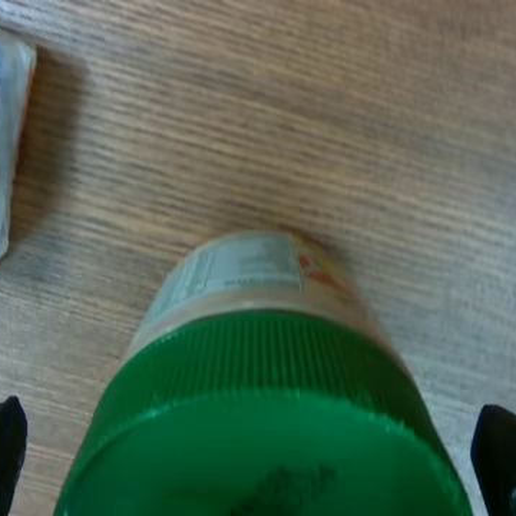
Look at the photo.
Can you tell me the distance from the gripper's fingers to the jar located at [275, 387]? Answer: ~3.3 cm
